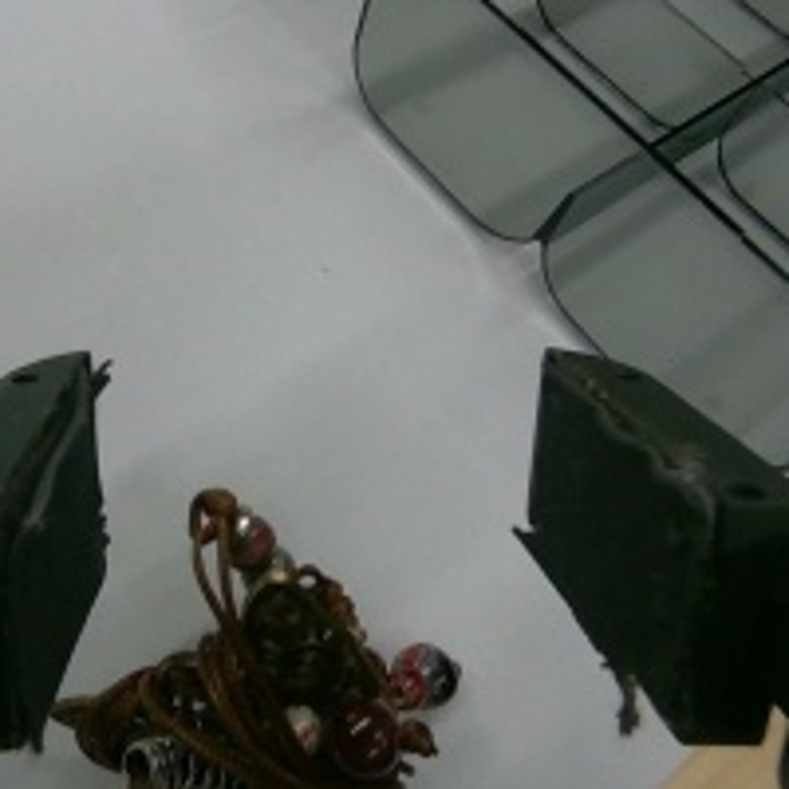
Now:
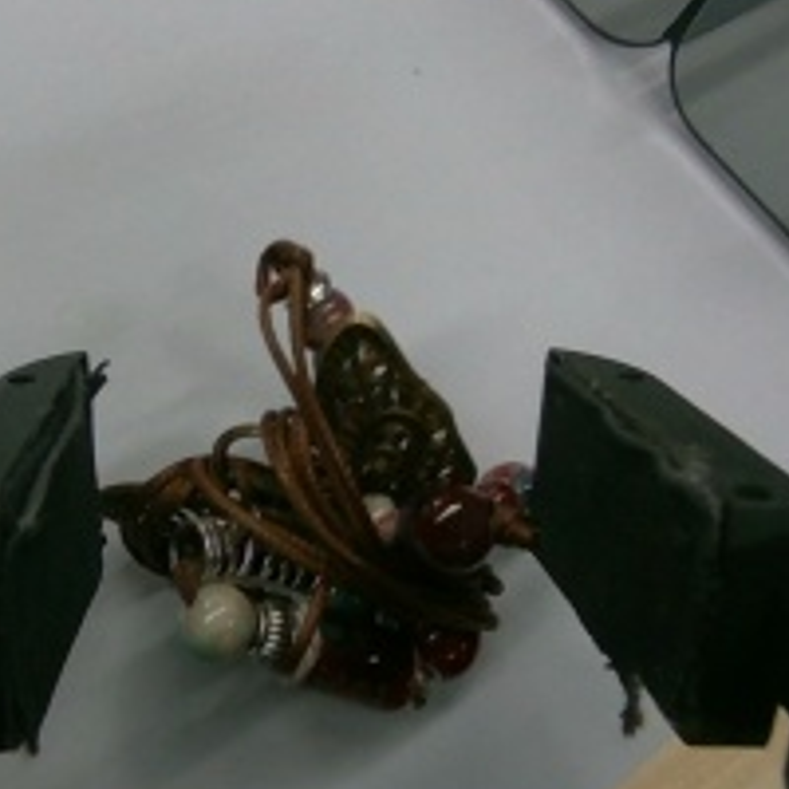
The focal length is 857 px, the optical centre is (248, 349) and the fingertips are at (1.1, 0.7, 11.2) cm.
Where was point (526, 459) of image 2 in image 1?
[433, 640]
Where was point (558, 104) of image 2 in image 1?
[449, 293]
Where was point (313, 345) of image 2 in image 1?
[240, 569]
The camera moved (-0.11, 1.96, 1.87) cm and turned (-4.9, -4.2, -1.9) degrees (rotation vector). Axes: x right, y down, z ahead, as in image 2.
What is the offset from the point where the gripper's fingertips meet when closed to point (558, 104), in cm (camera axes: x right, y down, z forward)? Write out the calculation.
Same point in image 1: (449, 293)
Lens distortion: small
With the camera's turn undone = (449, 293) rotated by (4.9, 4.2, 1.9) degrees = (522, 225)
Shift in y = 225 - 104 = 121 px
Pixels from centre = 225 - 349 = -124 px
Depth = (focal length * move down - pixels from centre * move ahead) / shift = (857 * 1.96 - (-124) * 1.87) / 121 = (1679.72 - (-231.88)) / 121 = 1911.6 / 121 = 15.8 cm
Right of the camera = (x - centre x) * depth / focal length = (558 - 248) * 15.8 / 857 = 5.7 cm
Down from the camera = (y - centre y) * depth / focal length = (104 - 349) * 15.8 / 857 = -4.5 cm
From the fingertips = (right, down, depth) - fingertips = (5.7, -4.5, 15.8) - (1.1, 0.7, 11.2) = (4.6, -5.2, 4.6) cm
Between the fingers? no
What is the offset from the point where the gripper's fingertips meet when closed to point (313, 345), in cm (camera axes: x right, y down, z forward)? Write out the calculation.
Same point in image 1: (240, 569)
Lens distortion: small
With the camera's turn undone = (240, 569) rotated by (4.9, 4.2, 1.9) degrees = (297, 493)
Shift in y = 493 - 345 = 148 px
Pixels from centre = 493 - 349 = 144 px
Depth = (focal length * move down - pixels from centre * move ahead) / shift = (857 * 1.96 - 144 * 1.87) / 148 = (1679.72 - 269.28) / 148 = 1410.44 / 148 = 9.5 cm
Right of the camera = (x - centre x) * depth / focal length = (313 - 248) * 9.5 / 857 = 0.7 cm
Down from the camera = (y - centre y) * depth / focal length = (345 - 349) * 9.5 / 857 = 0.0 cm
From the fingertips = (right, down, depth) - fingertips = (0.7, 0.0, 9.5) - (1.1, 0.7, 11.2) = (-0.4, -0.7, -1.7) cm
Between the fingers? maybe
